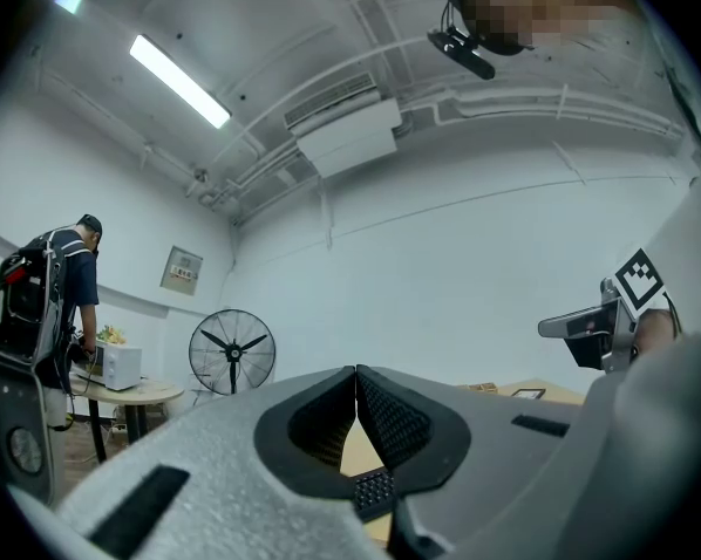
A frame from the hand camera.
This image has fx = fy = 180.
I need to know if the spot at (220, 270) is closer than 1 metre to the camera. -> No
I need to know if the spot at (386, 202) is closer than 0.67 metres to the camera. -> No
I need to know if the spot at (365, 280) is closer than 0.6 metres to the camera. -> No
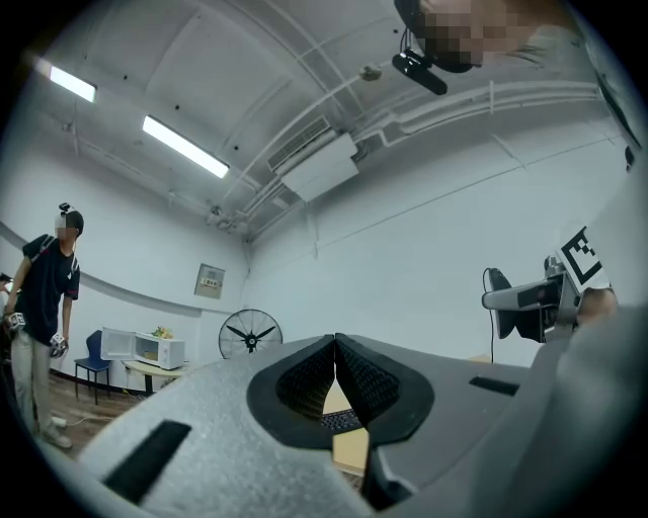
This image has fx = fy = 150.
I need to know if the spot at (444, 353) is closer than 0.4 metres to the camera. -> No
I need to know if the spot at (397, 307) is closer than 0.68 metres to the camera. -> No
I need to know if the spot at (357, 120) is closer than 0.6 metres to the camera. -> No
